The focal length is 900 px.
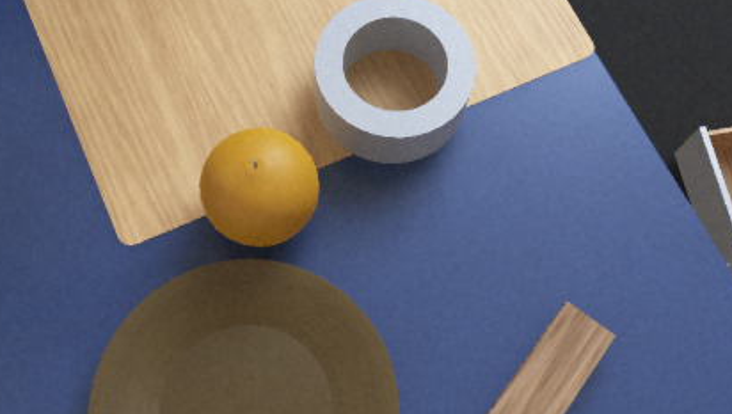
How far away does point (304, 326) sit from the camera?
24.42 inches

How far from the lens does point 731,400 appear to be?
626 millimetres

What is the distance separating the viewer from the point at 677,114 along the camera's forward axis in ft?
5.76

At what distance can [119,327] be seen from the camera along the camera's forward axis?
1.982ft

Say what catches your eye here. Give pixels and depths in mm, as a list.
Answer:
- block (546,384): 604 mm

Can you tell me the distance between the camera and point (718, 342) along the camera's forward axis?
0.64 m

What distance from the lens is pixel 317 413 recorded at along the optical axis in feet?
1.99

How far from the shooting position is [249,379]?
610 millimetres
